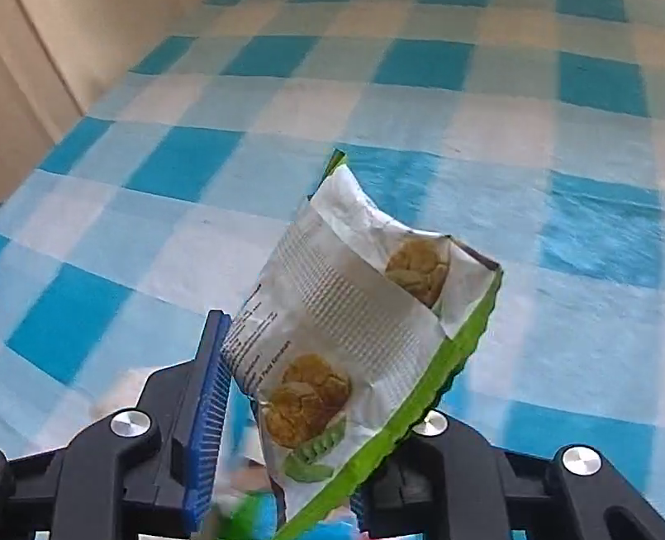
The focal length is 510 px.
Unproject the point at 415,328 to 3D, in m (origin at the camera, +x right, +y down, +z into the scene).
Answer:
(0.013, 0.009, 0.079)

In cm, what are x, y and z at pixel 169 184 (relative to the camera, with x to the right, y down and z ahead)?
(-9.0, -4.6, 26.8)

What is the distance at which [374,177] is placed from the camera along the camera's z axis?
24.2cm

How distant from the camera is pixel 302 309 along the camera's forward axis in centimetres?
9.2

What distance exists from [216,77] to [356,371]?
0.996 ft

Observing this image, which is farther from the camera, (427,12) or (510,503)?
(427,12)

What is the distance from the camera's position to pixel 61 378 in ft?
0.66

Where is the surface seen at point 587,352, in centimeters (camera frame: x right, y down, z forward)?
(9.4, 3.3, 17.0)

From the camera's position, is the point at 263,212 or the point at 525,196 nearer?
the point at 525,196

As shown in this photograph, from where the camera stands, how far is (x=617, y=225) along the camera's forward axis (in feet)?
0.65

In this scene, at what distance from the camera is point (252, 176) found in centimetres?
25.9

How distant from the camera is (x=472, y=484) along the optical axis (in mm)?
69

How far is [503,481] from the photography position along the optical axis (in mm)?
74

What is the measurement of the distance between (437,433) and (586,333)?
0.12 m

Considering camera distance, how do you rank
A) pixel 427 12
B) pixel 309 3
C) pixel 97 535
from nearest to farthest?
pixel 97 535
pixel 427 12
pixel 309 3

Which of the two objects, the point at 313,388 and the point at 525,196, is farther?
the point at 525,196

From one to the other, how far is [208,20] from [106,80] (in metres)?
0.42

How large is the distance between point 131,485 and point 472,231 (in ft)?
0.58

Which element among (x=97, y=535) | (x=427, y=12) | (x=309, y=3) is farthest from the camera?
(x=309, y=3)

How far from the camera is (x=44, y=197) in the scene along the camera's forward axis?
0.29 metres

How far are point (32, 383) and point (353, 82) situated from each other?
0.25 metres

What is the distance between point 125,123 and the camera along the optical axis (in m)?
0.32

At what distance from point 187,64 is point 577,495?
0.37 metres
